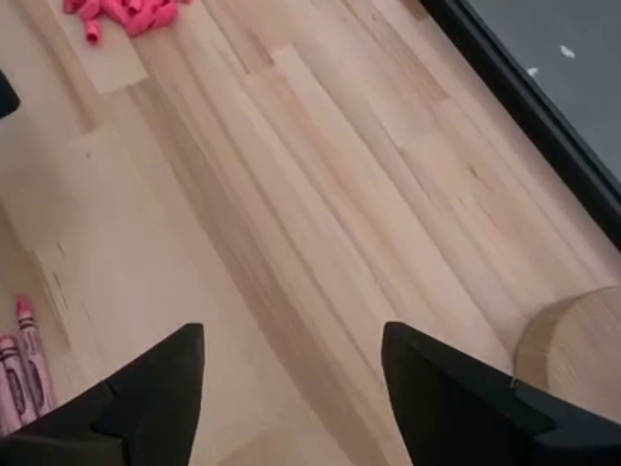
[INFO] hand lateral shift for the pink-maroon crayon @ (32, 342): left: 15 centimetres
[INFO] hand lateral shift for the pink crayon @ (9, 418): left: 15 centimetres
[INFO] the pink crayon @ (9, 418) offset from the gripper tips along pointing direction: 12 centimetres
[INFO] forward distance from fingertips along the approach axis to the pink-maroon crayon @ (32, 342): 15 centimetres
